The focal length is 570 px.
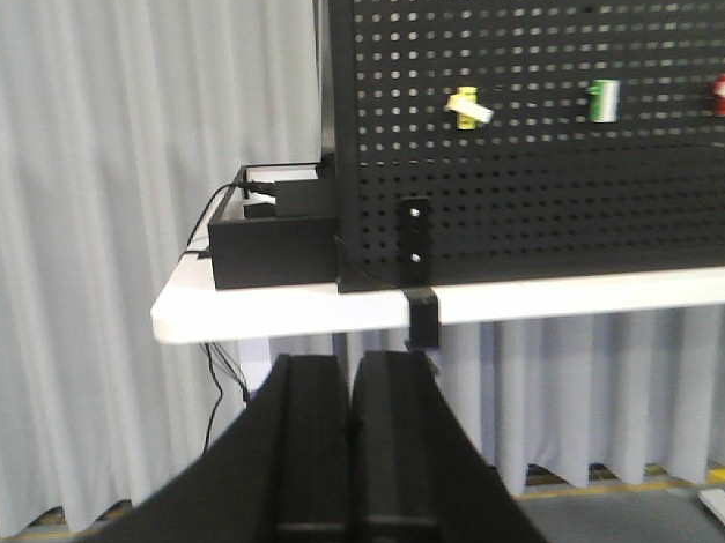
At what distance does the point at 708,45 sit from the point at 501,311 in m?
0.313

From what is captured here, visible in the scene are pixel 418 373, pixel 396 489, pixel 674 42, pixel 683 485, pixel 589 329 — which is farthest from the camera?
pixel 683 485

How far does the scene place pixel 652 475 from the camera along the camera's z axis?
5.113 feet

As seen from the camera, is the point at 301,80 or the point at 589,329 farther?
the point at 589,329

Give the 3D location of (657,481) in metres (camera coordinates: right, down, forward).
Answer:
(0.772, 0.549, 1.546)

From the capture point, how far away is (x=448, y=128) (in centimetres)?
52.9

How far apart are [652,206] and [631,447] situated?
1127 millimetres

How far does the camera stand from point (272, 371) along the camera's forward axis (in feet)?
0.345

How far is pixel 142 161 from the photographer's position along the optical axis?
1219 millimetres

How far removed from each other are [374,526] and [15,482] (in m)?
1.610

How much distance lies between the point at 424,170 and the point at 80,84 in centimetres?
89.7

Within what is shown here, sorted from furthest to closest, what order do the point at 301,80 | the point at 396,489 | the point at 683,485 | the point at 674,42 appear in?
the point at 683,485 > the point at 301,80 > the point at 674,42 > the point at 396,489

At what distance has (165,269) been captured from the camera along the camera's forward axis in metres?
1.292

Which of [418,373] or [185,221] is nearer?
[418,373]

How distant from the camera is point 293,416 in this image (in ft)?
0.307

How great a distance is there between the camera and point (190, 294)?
585 millimetres

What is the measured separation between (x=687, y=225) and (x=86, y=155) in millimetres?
1079

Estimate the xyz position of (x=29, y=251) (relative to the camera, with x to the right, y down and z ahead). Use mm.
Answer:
(-711, -43, 1206)

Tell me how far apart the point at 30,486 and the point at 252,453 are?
1.621 metres

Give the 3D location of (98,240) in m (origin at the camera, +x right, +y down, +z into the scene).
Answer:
(-0.562, -0.065, 1.205)

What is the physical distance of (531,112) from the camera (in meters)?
0.531

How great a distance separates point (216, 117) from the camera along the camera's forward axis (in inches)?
47.55

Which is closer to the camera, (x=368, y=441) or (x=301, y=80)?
(x=368, y=441)
